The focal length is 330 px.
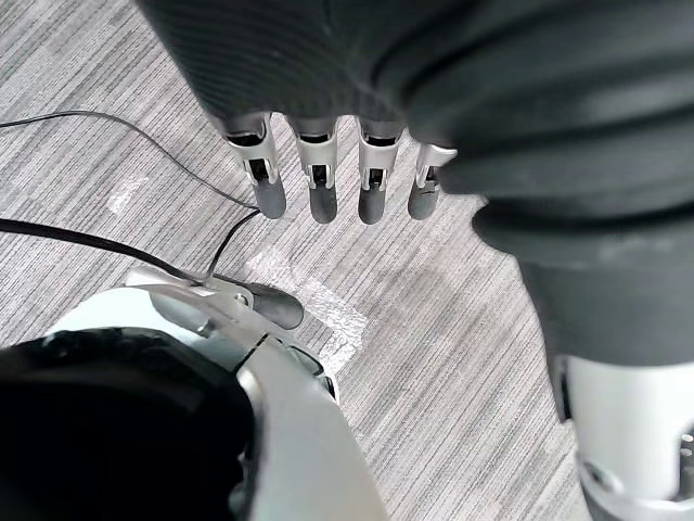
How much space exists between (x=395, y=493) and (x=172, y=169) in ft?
2.299

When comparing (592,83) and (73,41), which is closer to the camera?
(592,83)

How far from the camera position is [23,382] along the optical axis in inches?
4.03

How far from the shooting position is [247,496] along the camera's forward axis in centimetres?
9.4

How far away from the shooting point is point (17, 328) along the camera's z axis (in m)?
0.514

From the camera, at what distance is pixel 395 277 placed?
608 millimetres

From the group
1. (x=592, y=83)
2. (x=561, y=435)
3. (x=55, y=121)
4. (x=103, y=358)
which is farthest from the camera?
(x=561, y=435)

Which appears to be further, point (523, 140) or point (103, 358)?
point (103, 358)

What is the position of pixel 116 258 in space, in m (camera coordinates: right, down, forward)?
(-0.392, -0.019, 0.537)

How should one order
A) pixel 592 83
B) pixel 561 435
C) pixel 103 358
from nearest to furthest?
pixel 592 83 → pixel 103 358 → pixel 561 435

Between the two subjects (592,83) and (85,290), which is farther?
(85,290)

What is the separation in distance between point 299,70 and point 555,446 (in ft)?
2.787

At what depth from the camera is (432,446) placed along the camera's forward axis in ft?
2.070

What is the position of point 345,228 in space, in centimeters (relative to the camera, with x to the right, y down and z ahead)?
(-2.1, -7.6, 59.1)

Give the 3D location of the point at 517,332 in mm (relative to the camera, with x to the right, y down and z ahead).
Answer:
(319, 123, 654)

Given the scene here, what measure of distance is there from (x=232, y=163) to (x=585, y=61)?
0.600 m

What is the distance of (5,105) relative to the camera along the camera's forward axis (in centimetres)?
50.3

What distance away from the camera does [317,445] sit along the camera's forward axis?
0.126 meters

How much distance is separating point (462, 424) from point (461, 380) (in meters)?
0.088

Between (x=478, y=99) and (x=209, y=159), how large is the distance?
23.65 inches

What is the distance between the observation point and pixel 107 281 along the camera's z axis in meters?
0.534

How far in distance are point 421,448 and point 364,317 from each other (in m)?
0.276

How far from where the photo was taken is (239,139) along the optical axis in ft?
0.376
